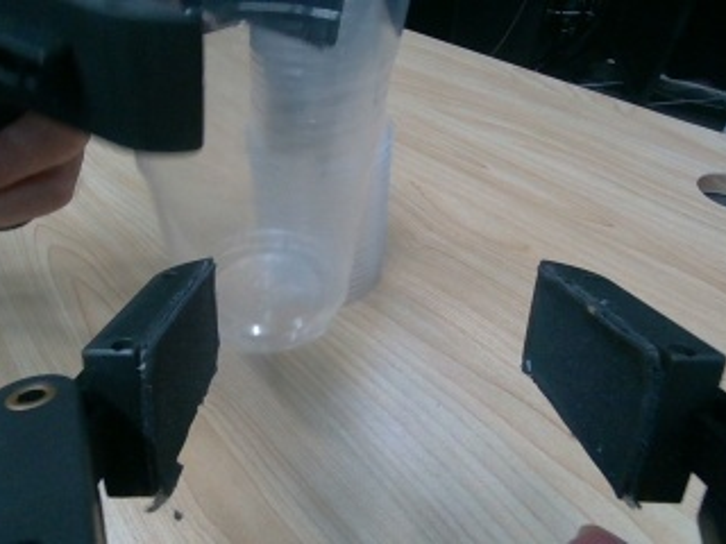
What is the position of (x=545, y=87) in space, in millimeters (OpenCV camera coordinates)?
(177, -181, 495)

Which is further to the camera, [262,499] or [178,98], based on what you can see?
[262,499]

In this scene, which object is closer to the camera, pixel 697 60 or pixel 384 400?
pixel 384 400

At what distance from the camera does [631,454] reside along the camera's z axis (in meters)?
0.073

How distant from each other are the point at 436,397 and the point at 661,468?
168 mm

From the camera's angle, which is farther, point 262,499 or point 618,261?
point 618,261

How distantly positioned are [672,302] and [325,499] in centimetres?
22.2

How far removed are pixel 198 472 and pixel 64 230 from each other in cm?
20.3

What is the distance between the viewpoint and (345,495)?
0.201 metres

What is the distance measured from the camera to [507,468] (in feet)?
0.703

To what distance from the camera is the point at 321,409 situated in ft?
0.752

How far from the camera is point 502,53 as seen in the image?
151.9cm

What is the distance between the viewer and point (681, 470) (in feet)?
0.237

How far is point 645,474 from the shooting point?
73 mm

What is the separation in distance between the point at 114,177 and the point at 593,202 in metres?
0.348

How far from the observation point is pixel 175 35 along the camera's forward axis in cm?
7.0

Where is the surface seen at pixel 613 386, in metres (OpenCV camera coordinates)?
(0.037, 0.017, 0.077)
